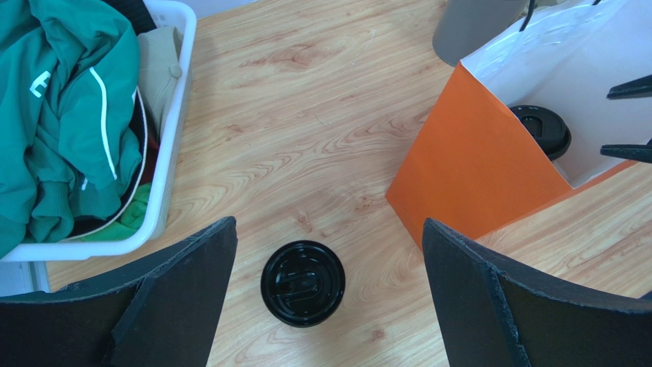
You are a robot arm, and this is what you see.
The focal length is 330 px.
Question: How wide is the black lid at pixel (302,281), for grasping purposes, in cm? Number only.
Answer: 8.9

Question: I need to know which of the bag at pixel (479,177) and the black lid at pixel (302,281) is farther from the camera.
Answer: black lid

